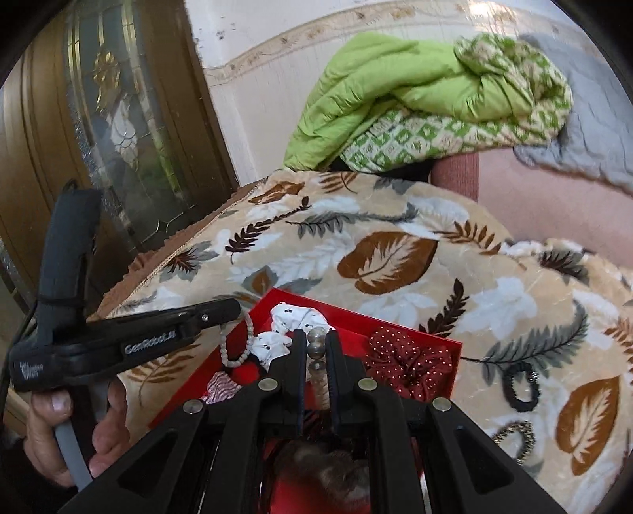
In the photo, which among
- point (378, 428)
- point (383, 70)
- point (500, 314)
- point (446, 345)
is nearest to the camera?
point (378, 428)

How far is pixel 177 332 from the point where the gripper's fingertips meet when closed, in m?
0.074

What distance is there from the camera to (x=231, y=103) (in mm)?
841

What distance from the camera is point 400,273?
0.334 m

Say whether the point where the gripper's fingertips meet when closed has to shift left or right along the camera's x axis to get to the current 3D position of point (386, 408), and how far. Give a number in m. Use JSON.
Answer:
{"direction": "right", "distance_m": 0.023}

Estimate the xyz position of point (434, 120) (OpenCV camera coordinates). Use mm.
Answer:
(242, -304, 365)

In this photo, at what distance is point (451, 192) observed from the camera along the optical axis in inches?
14.44

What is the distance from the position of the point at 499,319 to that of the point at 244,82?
1.123m

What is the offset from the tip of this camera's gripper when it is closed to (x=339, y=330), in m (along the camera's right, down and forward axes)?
(0.031, 0.030, 0.150)

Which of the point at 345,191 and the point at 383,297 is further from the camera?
the point at 345,191

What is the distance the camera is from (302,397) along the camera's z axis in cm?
7.7

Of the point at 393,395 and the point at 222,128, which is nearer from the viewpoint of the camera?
the point at 393,395

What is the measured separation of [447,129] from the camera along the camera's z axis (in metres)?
0.344

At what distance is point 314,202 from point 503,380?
1.554ft

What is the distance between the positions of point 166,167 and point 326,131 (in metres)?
0.662

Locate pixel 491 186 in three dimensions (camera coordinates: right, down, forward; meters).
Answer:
(0.324, -0.157, 0.328)

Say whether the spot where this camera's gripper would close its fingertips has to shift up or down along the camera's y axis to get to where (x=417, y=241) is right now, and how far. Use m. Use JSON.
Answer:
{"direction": "up", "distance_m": 0.081}

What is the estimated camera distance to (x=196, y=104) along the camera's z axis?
75.2 cm

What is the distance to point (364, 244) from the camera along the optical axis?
364 mm

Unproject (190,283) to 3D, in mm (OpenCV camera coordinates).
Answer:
(-230, 19, 416)

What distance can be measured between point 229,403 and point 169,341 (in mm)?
55

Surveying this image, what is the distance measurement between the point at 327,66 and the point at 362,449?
784mm

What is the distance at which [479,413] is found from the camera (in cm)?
16.4

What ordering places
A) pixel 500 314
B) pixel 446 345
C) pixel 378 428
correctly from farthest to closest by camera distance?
pixel 500 314 > pixel 446 345 > pixel 378 428

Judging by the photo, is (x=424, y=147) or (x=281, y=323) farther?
(x=424, y=147)

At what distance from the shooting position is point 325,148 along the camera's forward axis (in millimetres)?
520

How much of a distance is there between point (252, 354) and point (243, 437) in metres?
0.206
